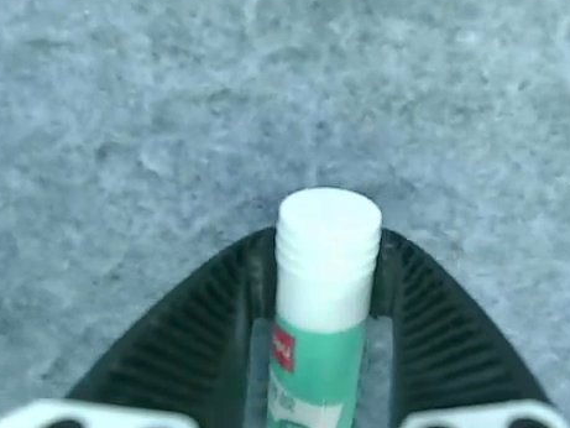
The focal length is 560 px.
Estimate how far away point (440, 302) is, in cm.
10.0
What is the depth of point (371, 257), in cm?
10.9
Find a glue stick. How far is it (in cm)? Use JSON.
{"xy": [329, 228], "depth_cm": 10.3}
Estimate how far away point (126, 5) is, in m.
0.106
